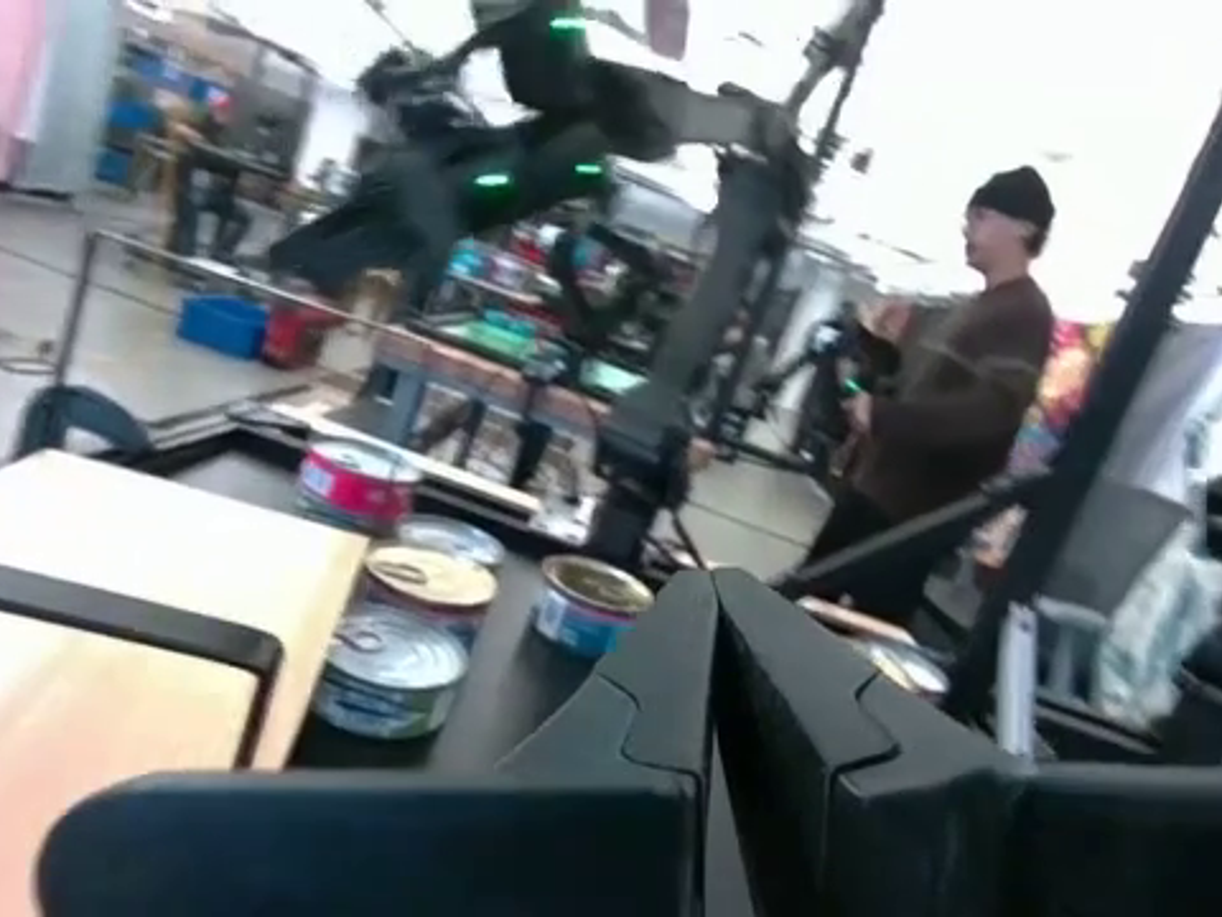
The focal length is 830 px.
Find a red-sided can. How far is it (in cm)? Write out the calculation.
Location: (357, 475)
Edge pixels: (302, 470), (410, 499)
Apparent size = √((410 - 302)² + (499 - 470)²) = 112 px
Real size ≈ 8.2 cm
Depth = focal length · real size / apparent size = 830 · 8.2 / 112 = 60.8 cm
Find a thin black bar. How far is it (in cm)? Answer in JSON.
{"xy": [1126, 357], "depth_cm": 72.9}
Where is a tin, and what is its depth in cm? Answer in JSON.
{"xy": [395, 663], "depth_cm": 43.5}
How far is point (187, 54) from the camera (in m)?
4.33
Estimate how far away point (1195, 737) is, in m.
0.78
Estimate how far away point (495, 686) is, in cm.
51.4
